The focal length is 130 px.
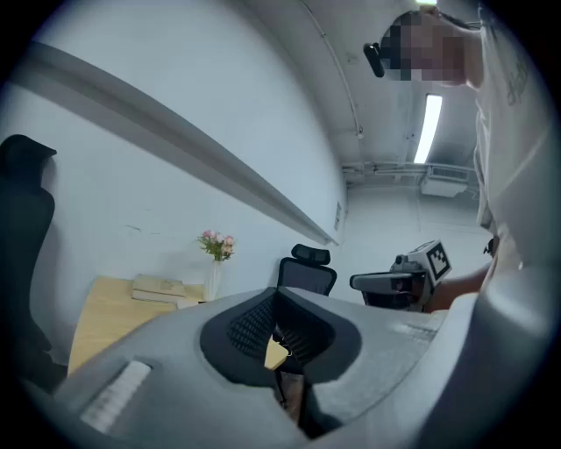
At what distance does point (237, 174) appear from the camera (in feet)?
2.828

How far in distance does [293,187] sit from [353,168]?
8.612 ft

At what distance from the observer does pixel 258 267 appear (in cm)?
111.0

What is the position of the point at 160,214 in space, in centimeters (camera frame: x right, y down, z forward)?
(-58.0, -4.4, 51.3)

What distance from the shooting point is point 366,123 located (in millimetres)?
1683

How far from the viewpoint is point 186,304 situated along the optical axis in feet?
1.502

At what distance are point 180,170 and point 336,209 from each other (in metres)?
2.557

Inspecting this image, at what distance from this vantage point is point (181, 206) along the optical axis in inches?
23.31

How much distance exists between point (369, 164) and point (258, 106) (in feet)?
9.606

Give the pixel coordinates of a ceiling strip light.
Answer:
[430, 127]

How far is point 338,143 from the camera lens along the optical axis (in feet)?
7.487

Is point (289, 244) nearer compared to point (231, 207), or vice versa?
point (231, 207)

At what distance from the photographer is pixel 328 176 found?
2000 mm

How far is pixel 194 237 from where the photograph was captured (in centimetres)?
66.1

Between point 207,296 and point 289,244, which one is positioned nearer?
point 207,296

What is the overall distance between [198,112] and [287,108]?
2.969ft

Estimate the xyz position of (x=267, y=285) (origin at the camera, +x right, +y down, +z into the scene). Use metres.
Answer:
(-0.125, 0.615, 1.235)

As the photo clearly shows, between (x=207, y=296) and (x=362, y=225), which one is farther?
(x=362, y=225)
